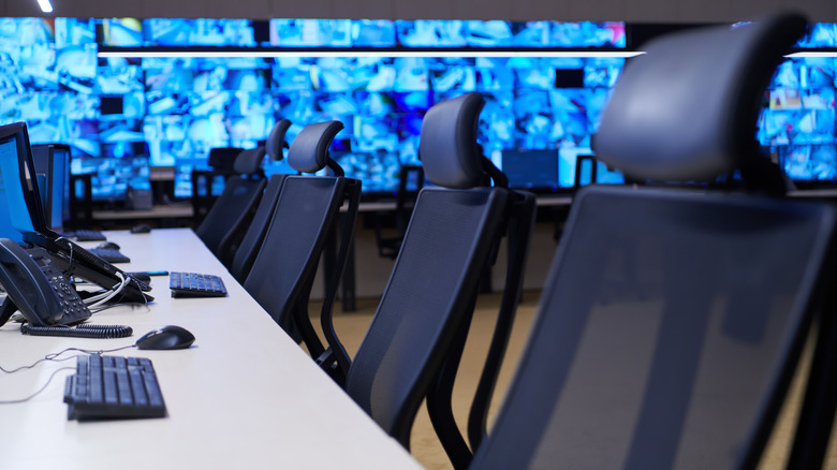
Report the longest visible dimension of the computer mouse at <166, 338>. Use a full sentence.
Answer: The estimated length of the computer mouse at <166, 338> is 0.4 ft.
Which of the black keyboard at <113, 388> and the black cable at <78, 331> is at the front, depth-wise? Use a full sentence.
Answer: Weighing the black keyboard at <113, 388> against the black cable at <78, 331> for camera distance, the nearer is the black keyboard.
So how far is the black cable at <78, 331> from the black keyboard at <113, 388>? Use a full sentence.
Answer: The direct distance between the black cable at <78, 331> and the black keyboard at <113, 388> works out to 1.8 ft.
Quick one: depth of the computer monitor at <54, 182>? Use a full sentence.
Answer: The z-distance from the camera to the computer monitor at <54, 182> is 14.9 ft.
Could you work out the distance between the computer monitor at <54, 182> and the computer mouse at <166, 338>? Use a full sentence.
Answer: The vector from the computer monitor at <54, 182> to the computer mouse at <166, 338> has a length of 7.4 ft.
